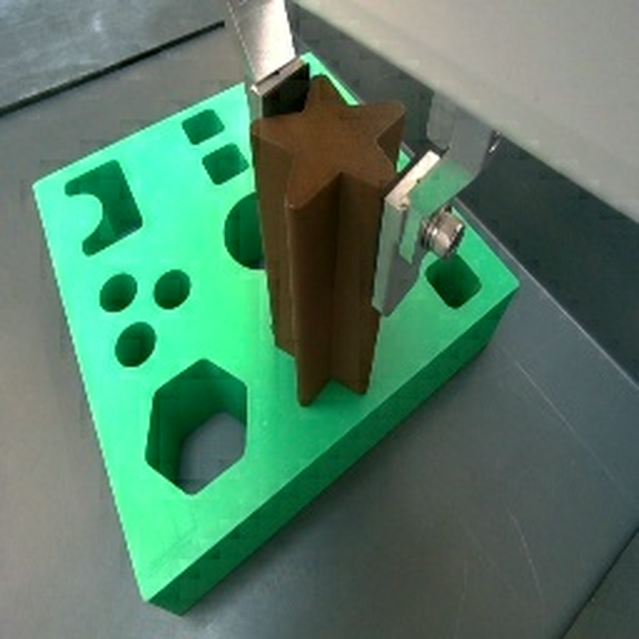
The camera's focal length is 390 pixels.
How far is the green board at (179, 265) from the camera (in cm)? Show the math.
True span ≈ 23.7 cm
Edge pixels: (85, 158), (352, 462)
Span in pixels = √((352 - 85)² + (462 - 158)²) = 405 px
Depth = focal length × true span / span in pixels = 390 × 23.7 / 405 = 22.8 cm
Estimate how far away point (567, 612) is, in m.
0.194
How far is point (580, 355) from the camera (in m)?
0.257
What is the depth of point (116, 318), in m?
0.213
